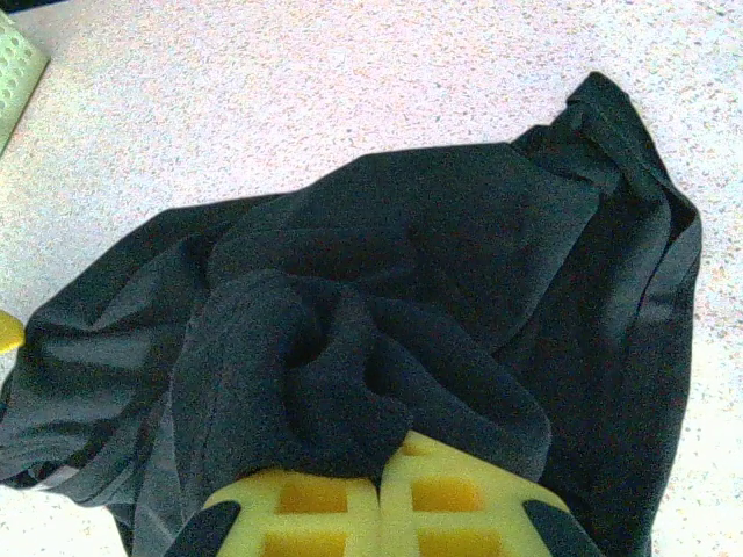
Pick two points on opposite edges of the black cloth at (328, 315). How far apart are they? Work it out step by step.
Physical span ≈ 42.3 cm
Opposite edges: (34, 315), (691, 315)
Span in pixels = 691 - 34 = 657 px
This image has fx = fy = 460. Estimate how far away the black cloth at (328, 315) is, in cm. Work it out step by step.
Depth = focal length * physical span / span in pixels = 460 * 42.3 / 657 = 29.6 cm
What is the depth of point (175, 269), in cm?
32.8
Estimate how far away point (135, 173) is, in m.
0.429
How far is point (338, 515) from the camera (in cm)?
6.1
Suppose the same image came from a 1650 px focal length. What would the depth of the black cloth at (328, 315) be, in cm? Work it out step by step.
Depth = focal length * physical span / span in pixels = 1650 * 42.3 / 657 = 106.2 cm
